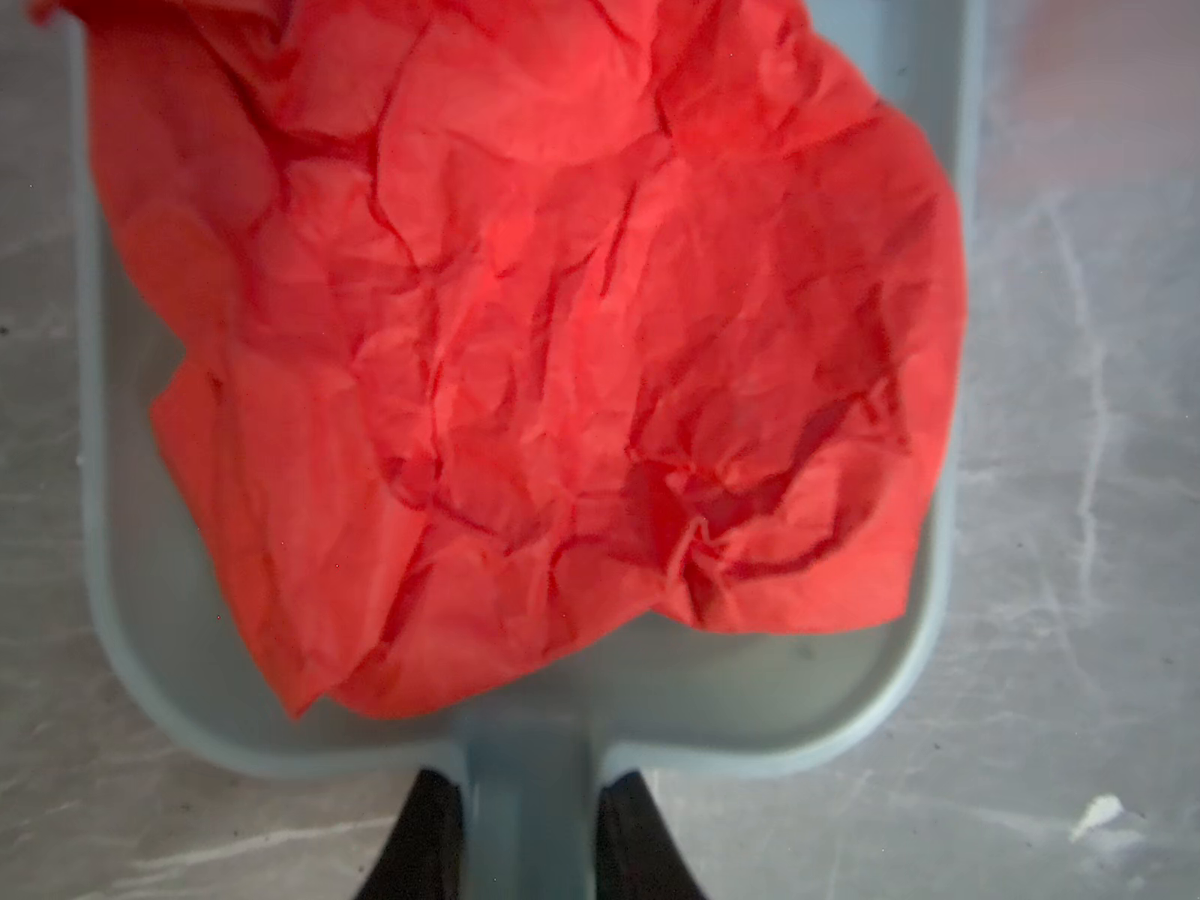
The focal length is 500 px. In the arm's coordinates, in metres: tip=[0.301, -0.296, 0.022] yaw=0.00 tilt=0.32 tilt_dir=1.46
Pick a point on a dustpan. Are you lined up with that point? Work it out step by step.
Dustpan: at (538, 733)
Spot straight below the gripper: (523, 699)
Error right in the picture ≈ 0.002 m
Error up in the picture ≈ 0.012 m (measured in the arm's xy plane; from this camera angle, the point appears below the landing spot)
Picture right, in the arm's axes = (cos(yaw), sin(yaw)) = (cos(0.00), sin(0.00)) = (1.000, 0.000)
Picture up, in the arm's axes = (-sin(yaw), cos(yaw)) = (0.000, 1.000)
Move = error right × picture right + error up × picture up = 0.002 × (1.000, 0.000) + 0.012 × (0.000, 1.000) = (0.002, 0.012) m
New position = tip + move = (0.301, -0.296) + (0.002, 0.012) = (0.303, -0.284) m
Length of the move = √(0.002² + 0.012²) = 0.012 m
Lined up (within 0.02 m)? 0.012 < 0.02, so yes
